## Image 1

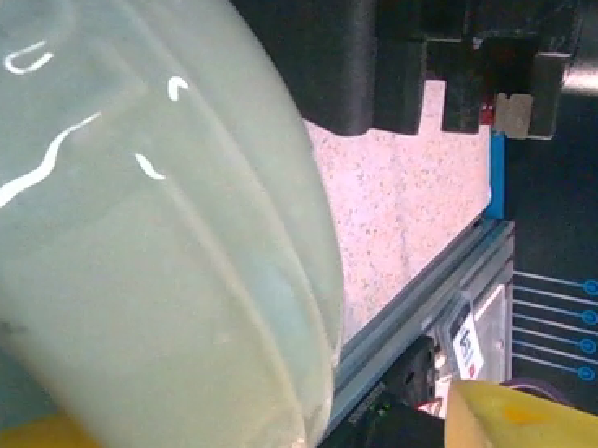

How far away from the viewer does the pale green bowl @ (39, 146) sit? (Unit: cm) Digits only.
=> 5.5
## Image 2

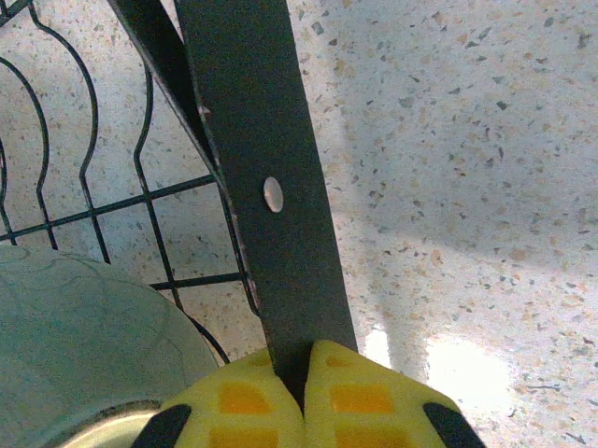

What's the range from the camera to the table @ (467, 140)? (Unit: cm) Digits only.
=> 11.2
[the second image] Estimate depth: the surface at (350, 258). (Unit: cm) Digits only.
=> 13.7
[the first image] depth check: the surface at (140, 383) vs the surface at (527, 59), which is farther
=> surface at (527, 59)
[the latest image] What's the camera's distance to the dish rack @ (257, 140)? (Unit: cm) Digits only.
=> 8.0
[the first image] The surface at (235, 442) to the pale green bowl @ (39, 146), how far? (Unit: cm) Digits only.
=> 4.1
